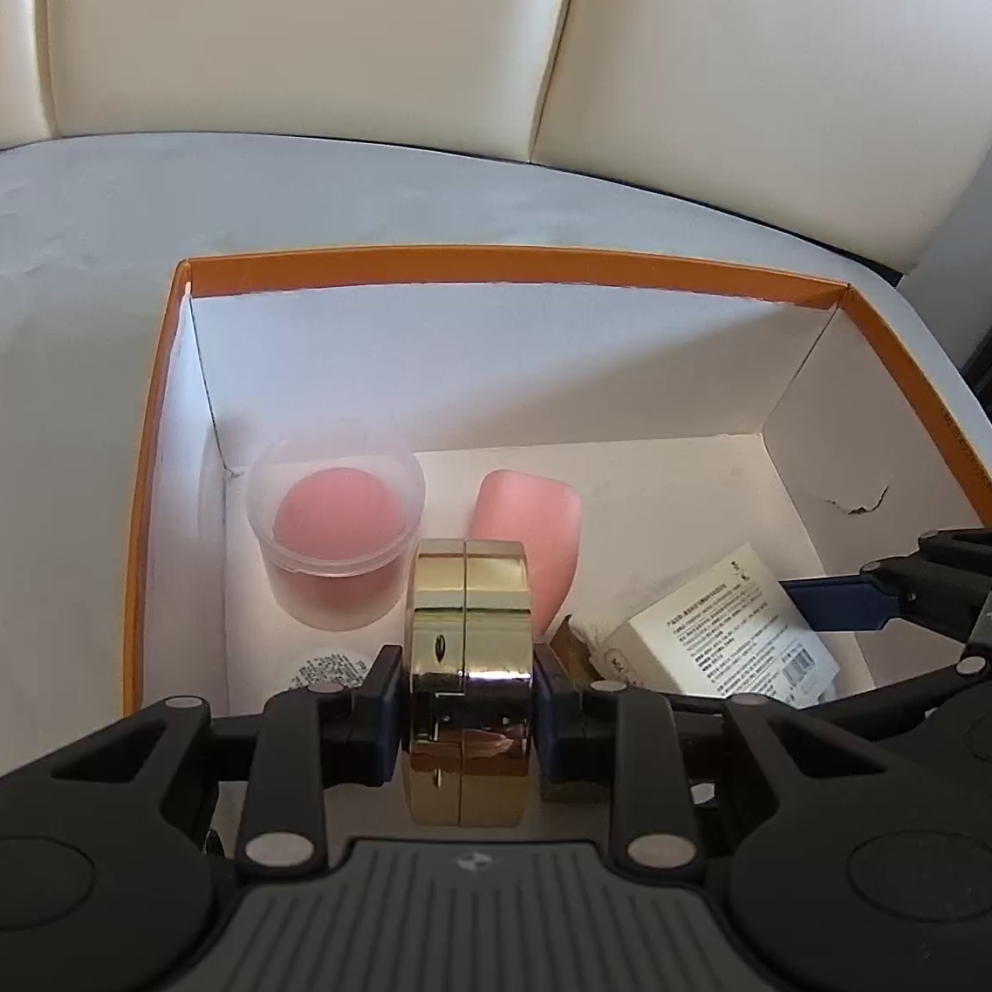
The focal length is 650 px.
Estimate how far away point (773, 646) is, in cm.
18.4
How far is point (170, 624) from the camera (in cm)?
15.0
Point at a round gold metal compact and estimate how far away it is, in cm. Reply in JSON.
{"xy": [468, 649], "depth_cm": 12.2}
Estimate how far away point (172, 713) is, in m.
0.087
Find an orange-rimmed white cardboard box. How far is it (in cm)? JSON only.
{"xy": [710, 405], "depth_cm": 31.2}
